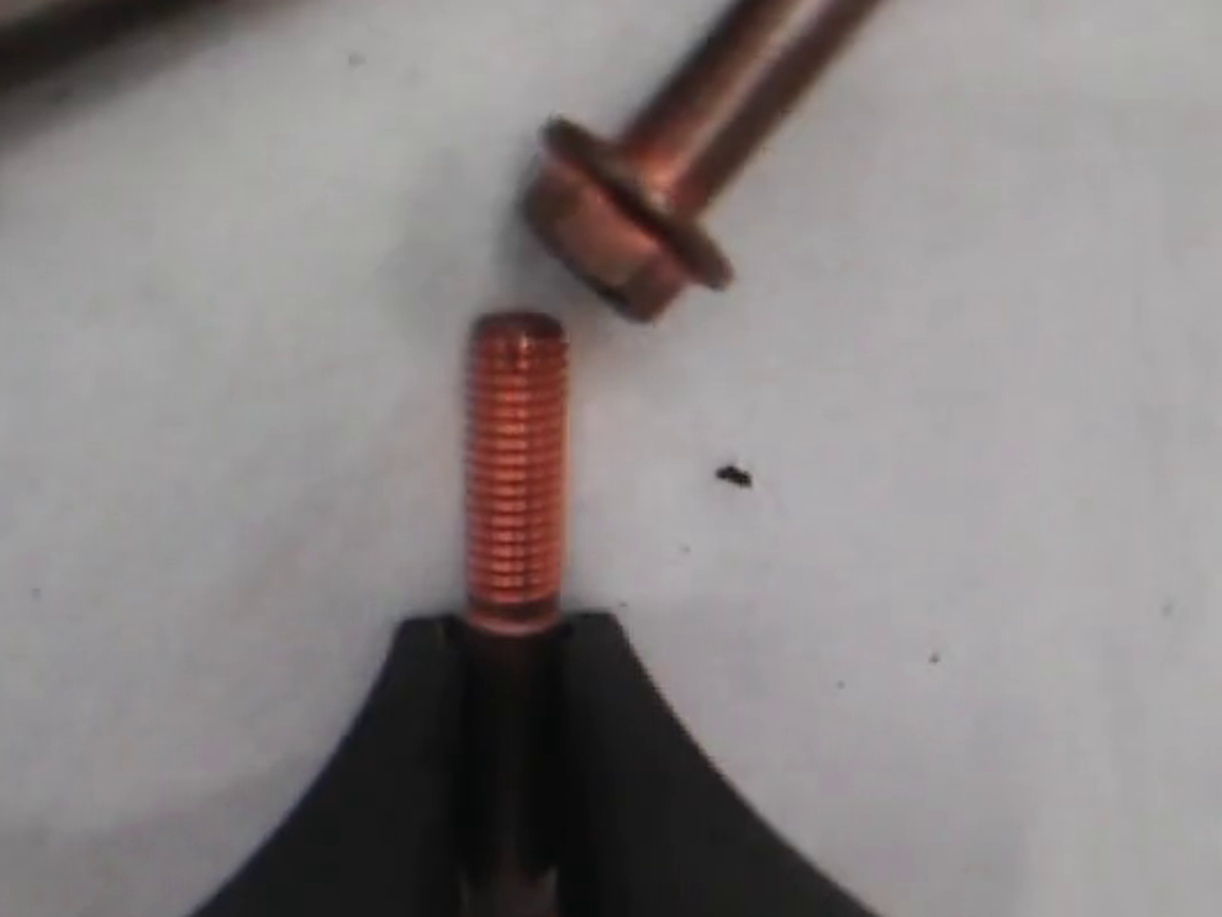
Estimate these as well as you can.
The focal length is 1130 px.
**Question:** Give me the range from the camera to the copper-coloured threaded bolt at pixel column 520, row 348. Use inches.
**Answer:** 3.9in

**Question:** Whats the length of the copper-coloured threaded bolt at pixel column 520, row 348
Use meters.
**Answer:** 0.030m

